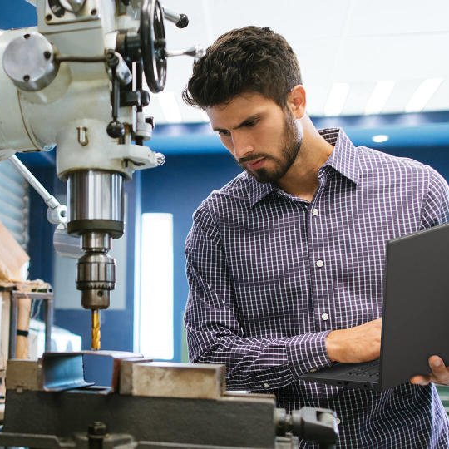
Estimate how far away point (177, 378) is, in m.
0.58
